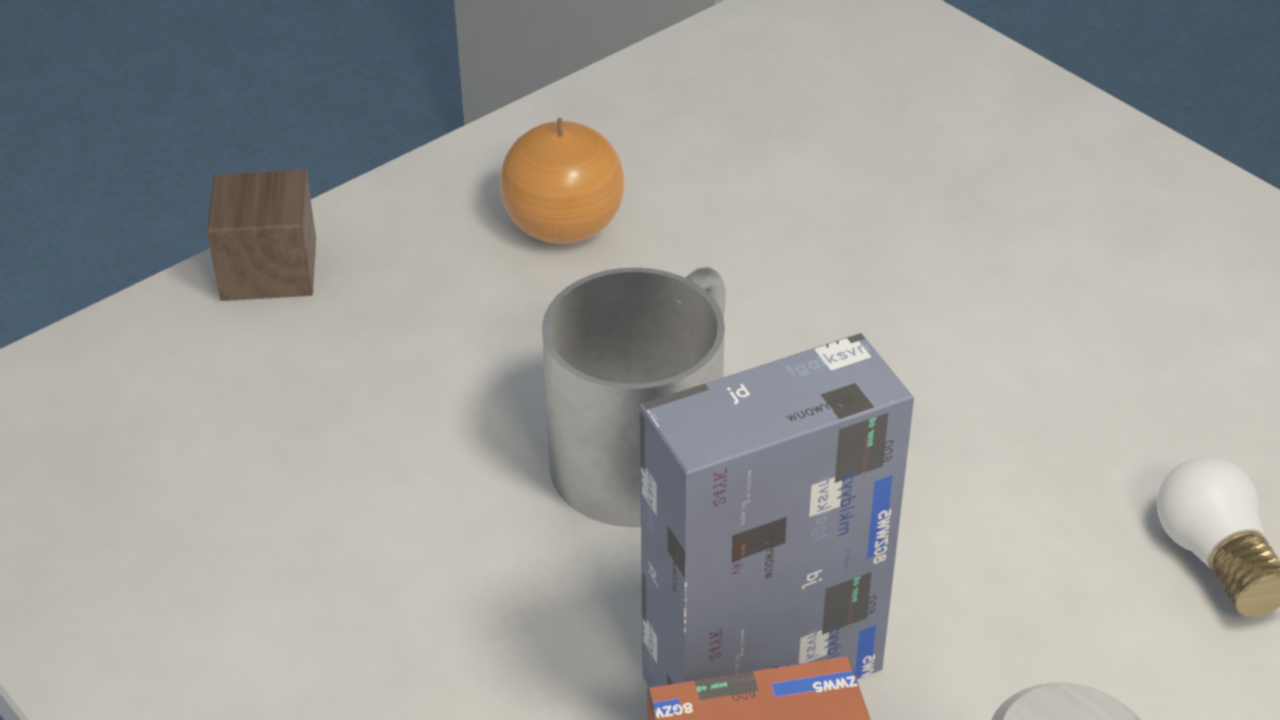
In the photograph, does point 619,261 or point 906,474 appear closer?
point 906,474

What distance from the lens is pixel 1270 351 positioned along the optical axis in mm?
959

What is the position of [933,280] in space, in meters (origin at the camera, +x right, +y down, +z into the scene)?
(0.146, -0.039, 1.000)

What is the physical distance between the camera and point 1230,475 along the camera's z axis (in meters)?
0.843

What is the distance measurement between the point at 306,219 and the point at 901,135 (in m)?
0.326

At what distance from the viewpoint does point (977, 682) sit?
0.815 metres

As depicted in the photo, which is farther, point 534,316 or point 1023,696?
point 534,316

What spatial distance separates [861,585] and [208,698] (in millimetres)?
266

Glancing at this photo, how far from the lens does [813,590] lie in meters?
0.763

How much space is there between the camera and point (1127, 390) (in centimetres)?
94.0

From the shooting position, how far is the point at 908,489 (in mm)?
894

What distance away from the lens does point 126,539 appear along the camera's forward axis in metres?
0.876

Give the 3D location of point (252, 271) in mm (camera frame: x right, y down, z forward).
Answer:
(-188, -43, 979)

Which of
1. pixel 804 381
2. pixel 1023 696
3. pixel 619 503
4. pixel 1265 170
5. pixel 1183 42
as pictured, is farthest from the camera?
pixel 1183 42

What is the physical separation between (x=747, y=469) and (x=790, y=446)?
0.056 feet

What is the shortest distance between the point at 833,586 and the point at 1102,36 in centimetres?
213.9

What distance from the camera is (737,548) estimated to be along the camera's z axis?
0.727 meters
